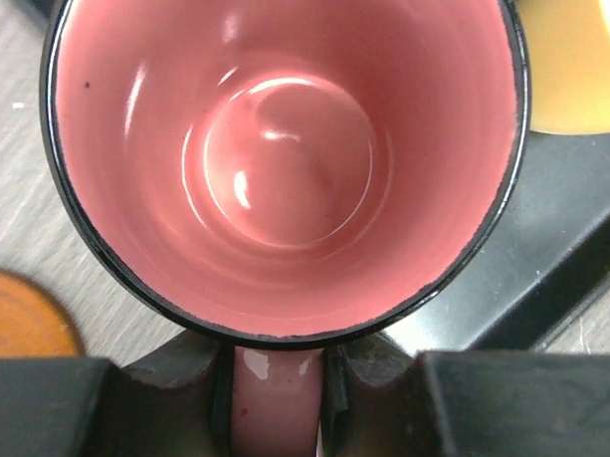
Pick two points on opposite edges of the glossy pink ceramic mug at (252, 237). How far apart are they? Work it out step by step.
Real size ≈ 7.4 cm
Edge pixels: (84, 237), (485, 237)
Apparent size = 485 - 84 = 401 px
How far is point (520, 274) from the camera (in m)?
0.23
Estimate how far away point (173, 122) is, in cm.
11.2
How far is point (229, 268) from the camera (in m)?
0.11
